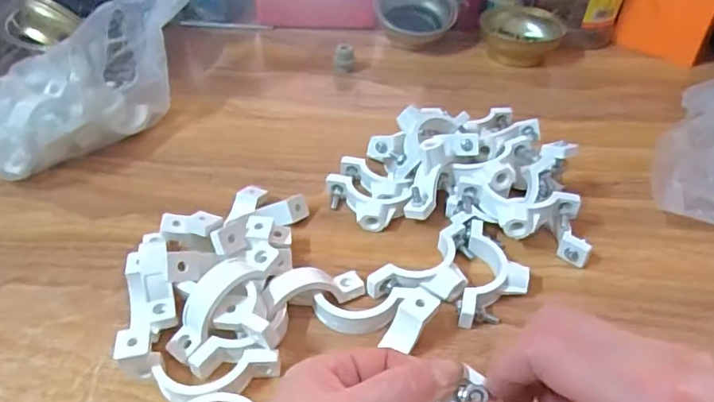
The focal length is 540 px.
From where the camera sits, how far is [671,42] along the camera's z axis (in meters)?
0.641

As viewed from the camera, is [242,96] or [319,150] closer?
[319,150]

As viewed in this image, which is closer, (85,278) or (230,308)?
(230,308)

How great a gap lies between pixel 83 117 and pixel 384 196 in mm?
264

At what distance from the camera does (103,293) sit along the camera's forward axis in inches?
14.73

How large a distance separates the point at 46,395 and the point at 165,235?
116 mm

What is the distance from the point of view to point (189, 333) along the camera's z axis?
33.6 centimetres

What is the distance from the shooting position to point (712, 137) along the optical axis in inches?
18.43

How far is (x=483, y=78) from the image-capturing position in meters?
0.617

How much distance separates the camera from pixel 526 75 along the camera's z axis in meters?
0.638

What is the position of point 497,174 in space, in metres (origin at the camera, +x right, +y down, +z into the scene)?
(0.107, -0.020, 0.414)

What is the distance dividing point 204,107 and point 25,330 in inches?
10.95

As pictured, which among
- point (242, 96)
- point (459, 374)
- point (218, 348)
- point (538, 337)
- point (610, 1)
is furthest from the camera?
point (610, 1)

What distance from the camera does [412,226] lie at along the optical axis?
0.425 m

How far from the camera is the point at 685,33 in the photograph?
628 mm

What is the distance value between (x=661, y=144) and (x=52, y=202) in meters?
0.514

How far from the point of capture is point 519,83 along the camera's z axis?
61.5 cm

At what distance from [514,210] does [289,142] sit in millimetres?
229

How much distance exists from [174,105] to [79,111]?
0.107 m

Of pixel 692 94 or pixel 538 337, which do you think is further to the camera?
pixel 692 94

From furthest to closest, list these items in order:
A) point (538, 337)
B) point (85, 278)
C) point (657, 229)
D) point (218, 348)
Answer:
point (657, 229) → point (85, 278) → point (218, 348) → point (538, 337)

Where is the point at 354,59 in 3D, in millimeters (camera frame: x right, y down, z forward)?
(-3, -164, 629)

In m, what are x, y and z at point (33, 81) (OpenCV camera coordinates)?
(-0.289, -0.107, 0.484)
